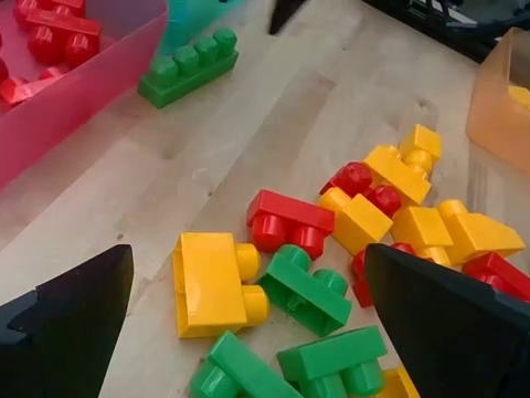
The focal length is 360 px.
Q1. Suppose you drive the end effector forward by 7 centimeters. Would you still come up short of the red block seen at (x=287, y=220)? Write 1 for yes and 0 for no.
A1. 1

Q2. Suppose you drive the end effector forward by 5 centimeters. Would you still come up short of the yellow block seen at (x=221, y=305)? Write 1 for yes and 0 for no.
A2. 1

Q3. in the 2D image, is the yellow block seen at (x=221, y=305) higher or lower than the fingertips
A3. Lower

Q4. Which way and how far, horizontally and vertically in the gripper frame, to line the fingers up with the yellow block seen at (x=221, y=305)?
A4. Left by 5 millimeters, down by 84 millimeters

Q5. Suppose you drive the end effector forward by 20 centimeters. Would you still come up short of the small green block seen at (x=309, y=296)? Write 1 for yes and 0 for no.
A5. 0

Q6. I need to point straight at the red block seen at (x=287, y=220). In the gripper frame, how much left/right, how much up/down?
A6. Right by 48 millimeters, down by 53 millimeters

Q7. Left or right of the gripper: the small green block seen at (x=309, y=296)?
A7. Right

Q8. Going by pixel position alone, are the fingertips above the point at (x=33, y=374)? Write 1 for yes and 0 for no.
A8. 1

